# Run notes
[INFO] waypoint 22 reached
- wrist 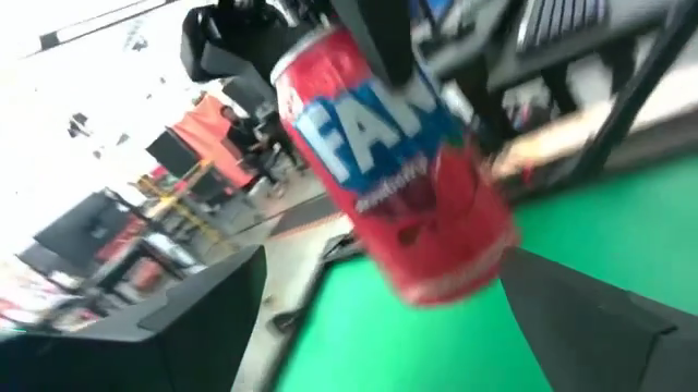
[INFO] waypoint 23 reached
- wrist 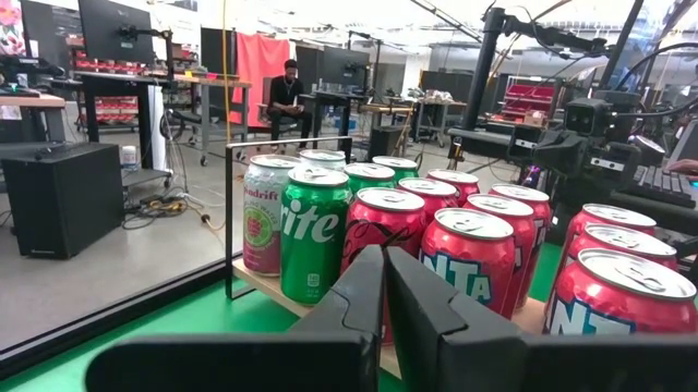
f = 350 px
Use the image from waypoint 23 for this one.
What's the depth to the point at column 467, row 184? 37 cm, roughly.
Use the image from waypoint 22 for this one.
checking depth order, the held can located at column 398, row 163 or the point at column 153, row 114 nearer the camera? Going with the held can located at column 398, row 163.
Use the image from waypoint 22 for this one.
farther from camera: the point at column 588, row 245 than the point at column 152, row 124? no
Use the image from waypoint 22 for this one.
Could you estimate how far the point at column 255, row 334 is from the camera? Estimated at 255 cm.
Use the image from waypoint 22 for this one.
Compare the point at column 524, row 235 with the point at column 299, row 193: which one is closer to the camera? The point at column 524, row 235.
